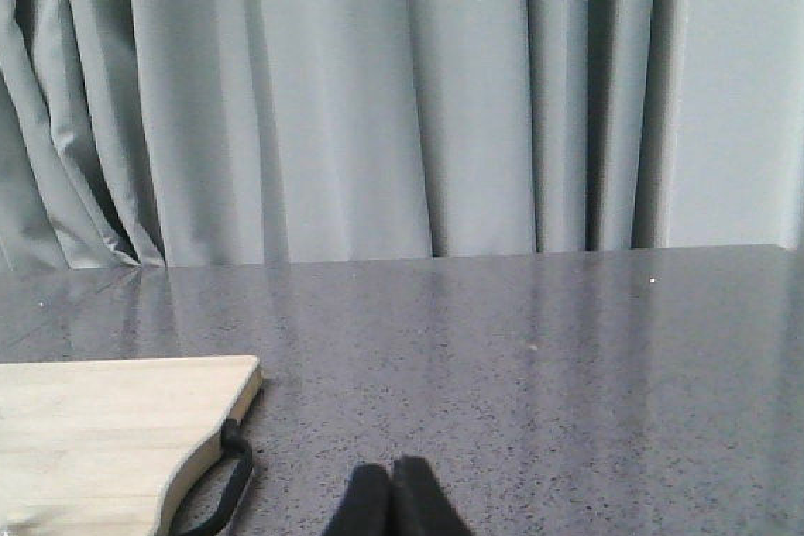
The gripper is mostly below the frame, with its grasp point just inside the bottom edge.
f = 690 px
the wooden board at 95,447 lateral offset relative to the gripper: Left: 14.1 cm.
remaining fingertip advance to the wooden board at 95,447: 19.4 cm.
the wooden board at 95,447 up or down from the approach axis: Down.
